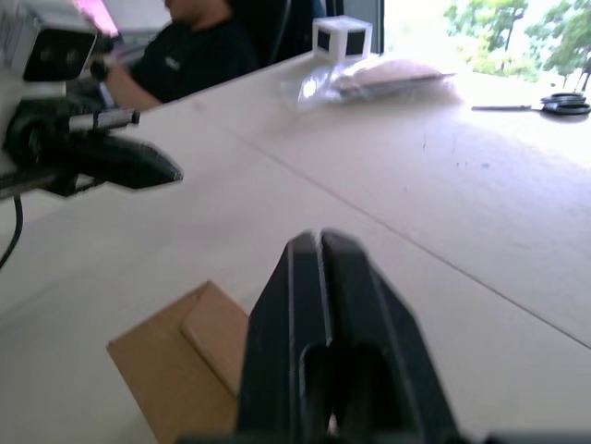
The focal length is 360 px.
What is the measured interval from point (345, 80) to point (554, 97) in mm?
254

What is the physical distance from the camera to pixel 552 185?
0.31 meters

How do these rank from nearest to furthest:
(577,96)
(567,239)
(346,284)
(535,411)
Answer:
(346,284) → (535,411) → (567,239) → (577,96)

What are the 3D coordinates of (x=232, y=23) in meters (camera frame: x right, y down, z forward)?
(-0.150, -0.455, 0.832)

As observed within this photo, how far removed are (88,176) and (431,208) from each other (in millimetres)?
263

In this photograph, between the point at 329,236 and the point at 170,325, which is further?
the point at 170,325

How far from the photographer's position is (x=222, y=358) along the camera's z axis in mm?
171

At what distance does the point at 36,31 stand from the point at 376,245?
260 millimetres

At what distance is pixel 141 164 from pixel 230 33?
72.9 cm

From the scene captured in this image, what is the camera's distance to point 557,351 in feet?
0.65

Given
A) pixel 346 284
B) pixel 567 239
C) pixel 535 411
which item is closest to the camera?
pixel 346 284

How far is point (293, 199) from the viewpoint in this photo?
0.37 metres

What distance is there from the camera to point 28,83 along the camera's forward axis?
8.03 inches

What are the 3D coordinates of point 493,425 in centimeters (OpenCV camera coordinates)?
(9.8, 10.2, 17.7)

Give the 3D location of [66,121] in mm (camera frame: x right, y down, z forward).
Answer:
(-137, -58, 212)

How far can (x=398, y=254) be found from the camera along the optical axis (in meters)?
0.28

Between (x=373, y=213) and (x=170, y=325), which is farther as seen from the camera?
(x=373, y=213)

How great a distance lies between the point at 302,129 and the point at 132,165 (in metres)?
0.31

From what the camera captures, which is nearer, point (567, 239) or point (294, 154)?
point (567, 239)

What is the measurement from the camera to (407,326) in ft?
0.21

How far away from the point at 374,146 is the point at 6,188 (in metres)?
0.34

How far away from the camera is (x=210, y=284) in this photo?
0.705 ft

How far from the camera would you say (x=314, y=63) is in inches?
27.71
